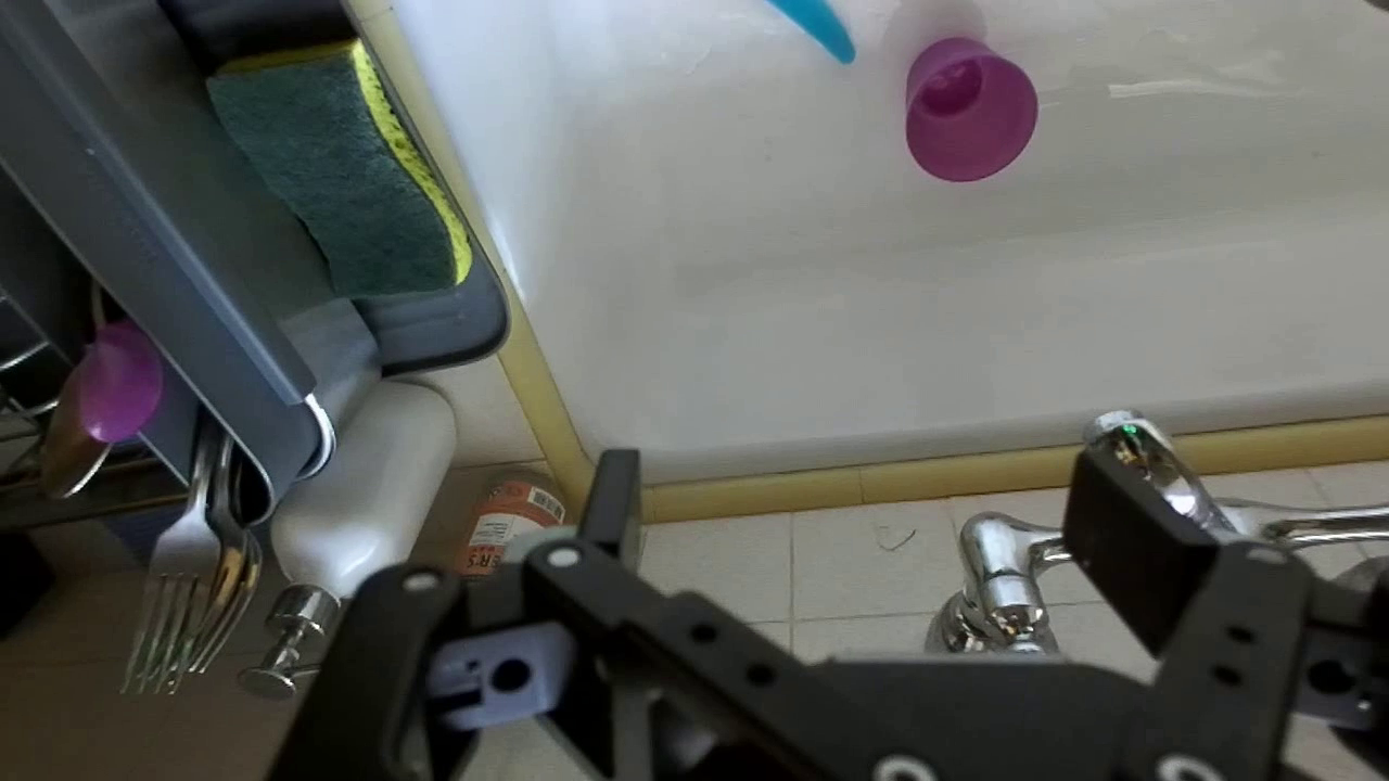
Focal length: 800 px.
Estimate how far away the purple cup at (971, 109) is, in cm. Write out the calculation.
True size ~ 7.7 cm
Opposite edges: (907, 108), (1038, 112)
Size in pixels = sqrt((1038 - 907)**2 + (112 - 108)**2) = 131 px
Distance from the camera = focal length * true size / size in pixels = 800 * 7.7 / 131 = 47.0 cm
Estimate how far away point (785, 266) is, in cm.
62.6
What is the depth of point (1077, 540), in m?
0.158
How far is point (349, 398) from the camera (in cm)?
42.5
